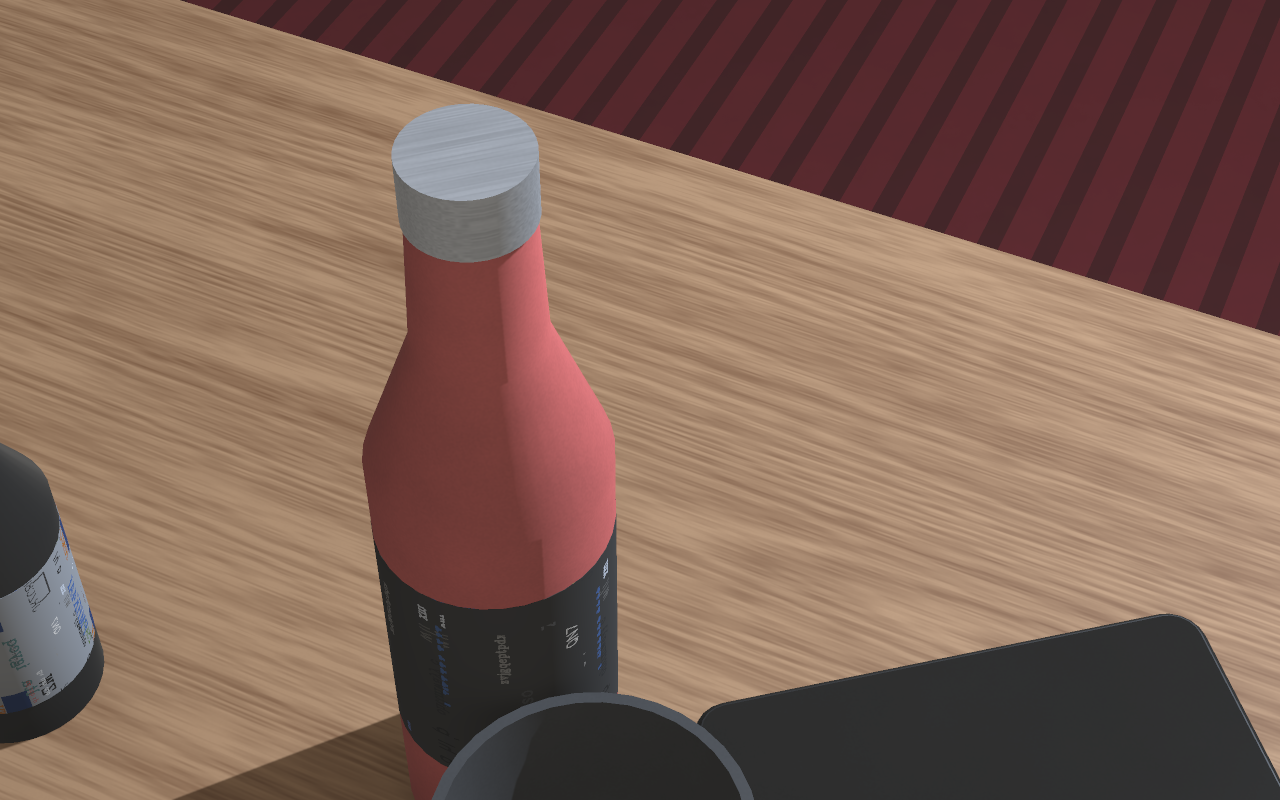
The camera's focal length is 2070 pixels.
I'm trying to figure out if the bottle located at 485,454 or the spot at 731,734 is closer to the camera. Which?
Pretty sure it's the bottle located at 485,454.
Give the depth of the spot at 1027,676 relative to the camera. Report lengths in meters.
Close to 0.604m.
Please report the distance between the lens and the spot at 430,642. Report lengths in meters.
Somewhere near 0.505m.
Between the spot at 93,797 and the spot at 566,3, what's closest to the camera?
The spot at 93,797.
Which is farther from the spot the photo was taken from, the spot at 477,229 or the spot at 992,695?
I think the spot at 992,695.
